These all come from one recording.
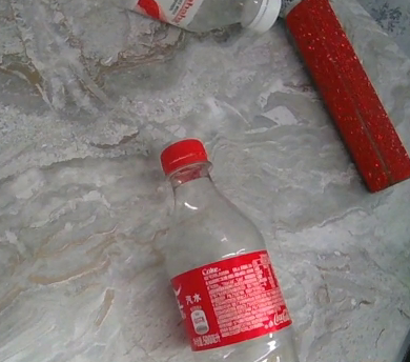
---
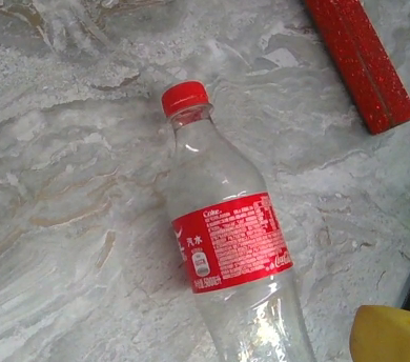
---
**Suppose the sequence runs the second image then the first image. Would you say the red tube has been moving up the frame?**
No.

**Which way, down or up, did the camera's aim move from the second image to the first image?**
Up.

